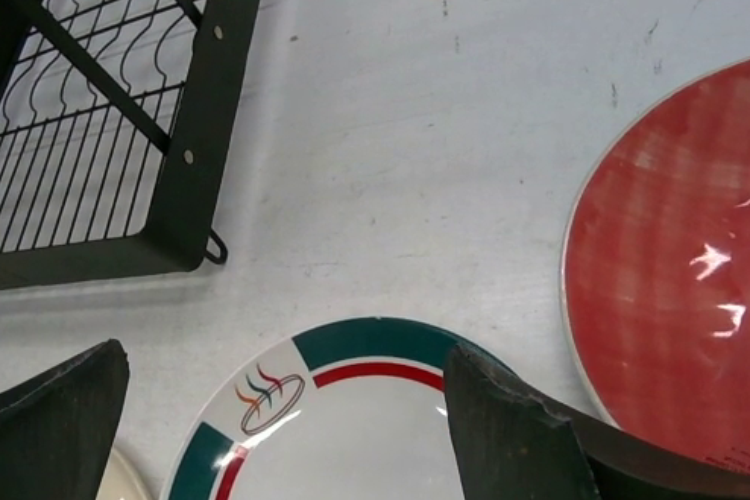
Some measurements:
[request] Vertically in the frame, which direction is the rack at pixel <67, 163> from the plate at pixel <677, 266>: down or up?
[reply] up
[request] Along the image's horizontal axis, which side of the jaws does the plate at pixel <677, 266> fall on?
[reply] right
[request] In this photo, is the gripper on the right or the left side of the rack at pixel <67, 163>?
[reply] right
[request] Does 8 in of forward motion undershoot the rack at pixel <67, 163>, in terms of where the gripper's fingertips end up? Yes or no?
[reply] yes
[request] With the camera as the reference point, is the rack at pixel <67, 163> closer or farther than the plate at pixel <677, 266>?
[reply] farther
